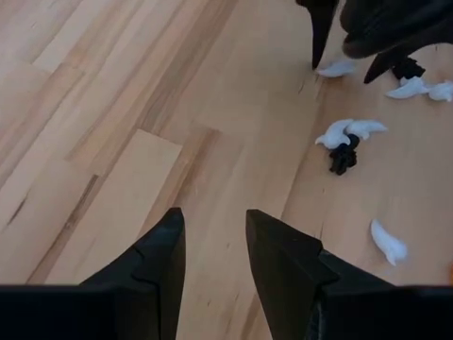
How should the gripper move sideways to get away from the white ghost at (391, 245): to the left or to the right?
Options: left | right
left
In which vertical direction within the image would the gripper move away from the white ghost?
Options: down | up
up
